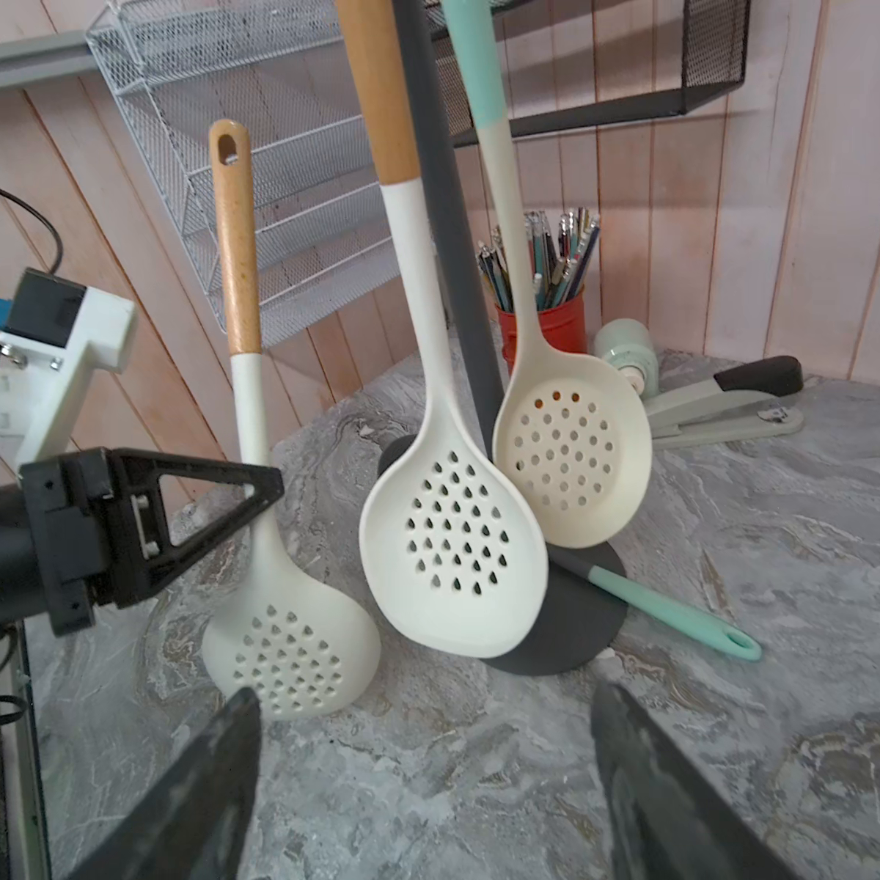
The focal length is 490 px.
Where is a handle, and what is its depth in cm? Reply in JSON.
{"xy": [229, 141], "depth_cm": 27.7}
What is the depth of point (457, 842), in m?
0.271
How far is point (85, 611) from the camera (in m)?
0.205
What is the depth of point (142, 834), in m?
0.062
